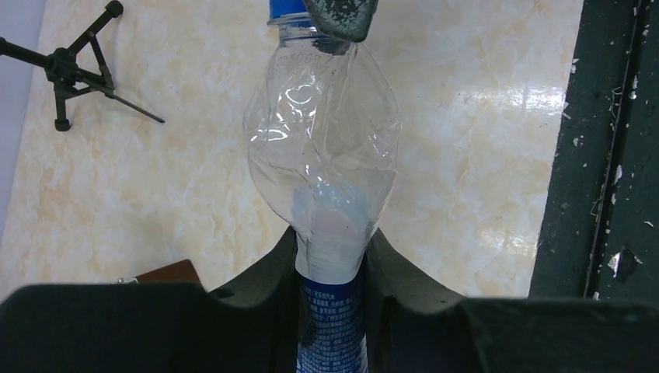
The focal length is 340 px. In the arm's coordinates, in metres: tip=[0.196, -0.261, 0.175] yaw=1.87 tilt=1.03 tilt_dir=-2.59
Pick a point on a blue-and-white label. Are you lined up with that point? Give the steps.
Blue-and-white label: at (332, 341)
Going straight down, the gripper lands at: (405, 226)
Gap right in the image ~ 0.015 m, ignoring height (the point only appears left of the landing spot because of the viewpoint)
Gap up in the image ~ -0.034 m
Image right, in the arm's axes = (cos(yaw), sin(yaw)) = (cos(1.87), sin(1.87)) = (-0.295, 0.956)
Image up, in the arm's axes = (-sin(yaw), cos(yaw)) = (-0.956, -0.295)
Move = gap right * image right + gap up * image up = 0.015 * (-0.295, 0.956) + (-0.034) * (-0.956, -0.295) = (0.028, 0.024) m
Goal = tip + move = (0.196, -0.261) + (0.028, 0.024) = (0.224, -0.237) m
Distance to move = sqrt(0.028**2 + 0.024**2) = 0.037 m
Lined up (within 0.02 m)? 0.037 >= 0.02, so no
